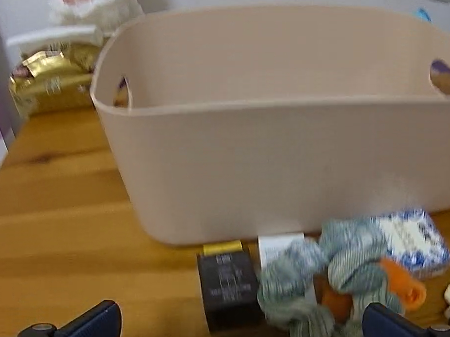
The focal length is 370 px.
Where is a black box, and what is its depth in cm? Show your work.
Position in the image: (230, 289)
Opposite edges: (224, 252), (235, 328)
Span in pixels = √((235 − 224)² + (328 − 252)²) = 77 px
Real span ≈ 4.4 cm
Distance from the camera = focal length × real span ÷ span in pixels = 370 × 4.4 ÷ 77 = 21.1 cm
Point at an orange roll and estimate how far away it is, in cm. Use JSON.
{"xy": [406, 287], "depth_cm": 19.2}
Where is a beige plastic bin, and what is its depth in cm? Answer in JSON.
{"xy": [302, 122], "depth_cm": 17.4}
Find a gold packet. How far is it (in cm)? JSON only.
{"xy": [53, 85], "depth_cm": 38.0}
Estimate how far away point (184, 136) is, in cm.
17.4
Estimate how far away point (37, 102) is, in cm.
39.2
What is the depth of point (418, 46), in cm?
31.6
